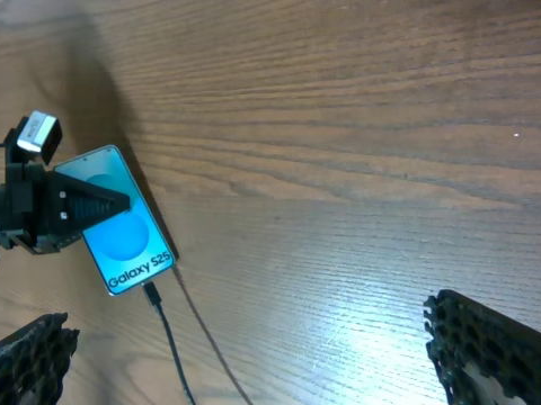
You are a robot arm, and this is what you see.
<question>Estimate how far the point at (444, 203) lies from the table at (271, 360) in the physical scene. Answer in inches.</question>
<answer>7.6 inches.</answer>
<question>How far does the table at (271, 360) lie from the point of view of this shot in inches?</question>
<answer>12.8 inches.</answer>
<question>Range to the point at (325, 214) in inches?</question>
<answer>11.4 inches.</answer>
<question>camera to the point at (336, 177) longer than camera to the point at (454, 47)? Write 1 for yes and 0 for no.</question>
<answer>1</answer>
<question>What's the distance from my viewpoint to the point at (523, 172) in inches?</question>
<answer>9.0 inches.</answer>
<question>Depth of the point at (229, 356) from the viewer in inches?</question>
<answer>13.6 inches.</answer>
